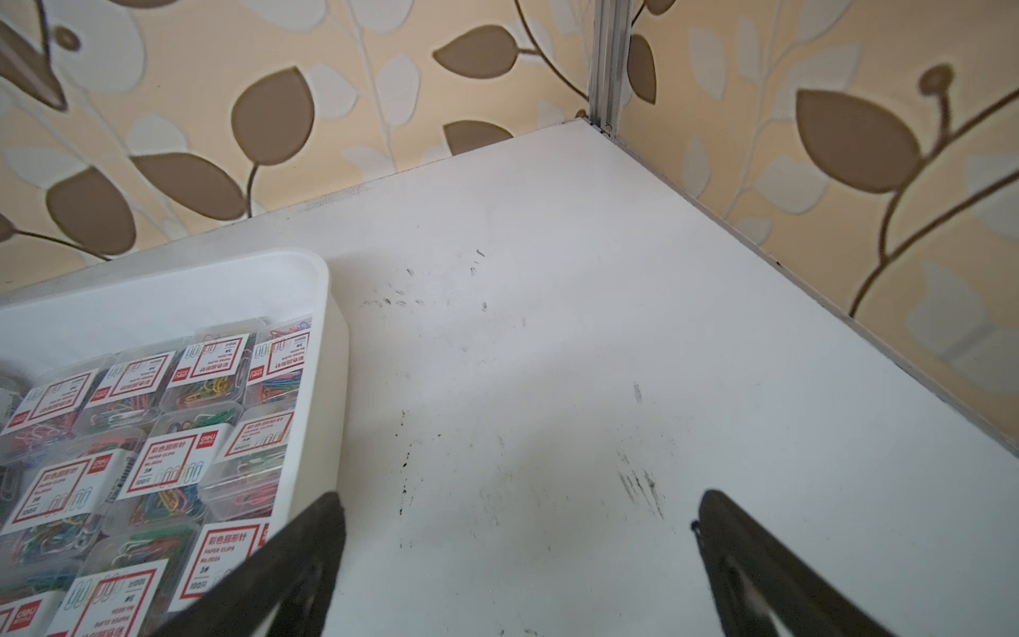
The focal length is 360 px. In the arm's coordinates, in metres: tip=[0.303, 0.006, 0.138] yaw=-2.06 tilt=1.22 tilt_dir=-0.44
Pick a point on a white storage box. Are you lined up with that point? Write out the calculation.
White storage box: pixel (167, 306)
Going straight down, the gripper lands at: (547, 593)
Error right in the image ≈ -0.282 m
Error up in the image ≈ 0.160 m
Image right, in the arm's axes = (cos(yaw), sin(yaw)) = (cos(-2.06), sin(-2.06)) = (-0.470, -0.883)
Image up, in the arm's axes = (-sin(yaw), cos(yaw)) = (0.883, -0.470)
Move = error right × image right + error up × image up = -0.282 × (-0.470, -0.883) + 0.160 × (0.883, -0.470) = (0.274, 0.174) m
Target = tip + move = (0.303, 0.006) + (0.274, 0.174) = (0.577, 0.180) m
Length of the move = √(0.274² + 0.174²) = 0.325 m
Lined up (within 0.02 m)? 0.325 ≥ 0.02, so no
